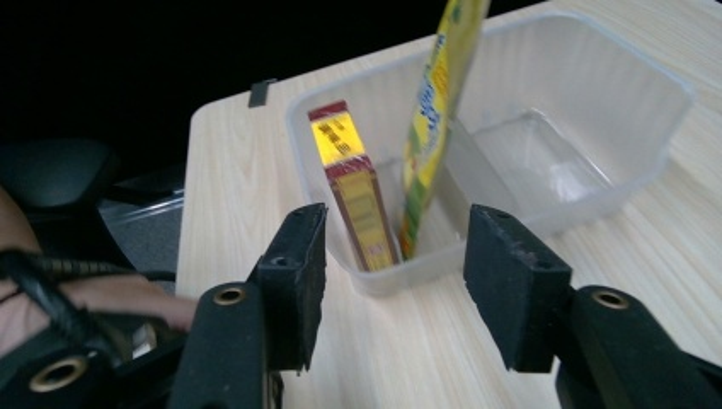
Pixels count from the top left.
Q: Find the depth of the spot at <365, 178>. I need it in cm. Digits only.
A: 18.2
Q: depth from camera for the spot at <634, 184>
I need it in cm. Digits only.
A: 23.2
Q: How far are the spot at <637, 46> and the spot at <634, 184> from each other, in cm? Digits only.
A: 24.0
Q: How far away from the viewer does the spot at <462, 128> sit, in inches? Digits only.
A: 13.5
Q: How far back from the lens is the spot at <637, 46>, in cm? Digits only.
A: 38.0
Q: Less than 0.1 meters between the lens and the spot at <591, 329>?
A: yes
